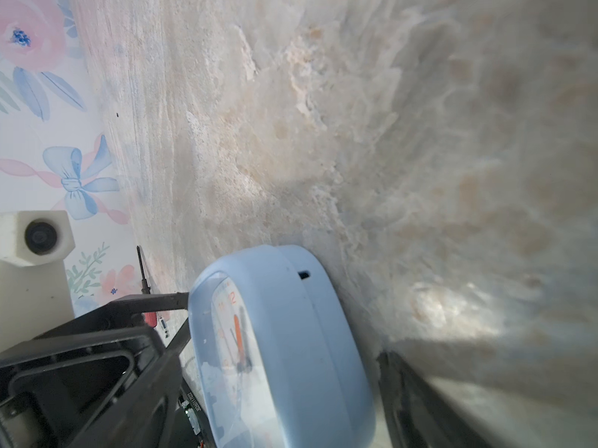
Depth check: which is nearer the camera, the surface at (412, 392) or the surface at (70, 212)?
It's the surface at (412, 392).
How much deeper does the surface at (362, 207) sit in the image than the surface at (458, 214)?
21 mm farther.
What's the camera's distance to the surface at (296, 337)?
I'd say 84 mm.
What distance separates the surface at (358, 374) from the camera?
The depth is 92 mm.
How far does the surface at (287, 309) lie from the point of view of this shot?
87 mm or so.
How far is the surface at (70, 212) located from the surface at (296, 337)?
Around 638 mm.
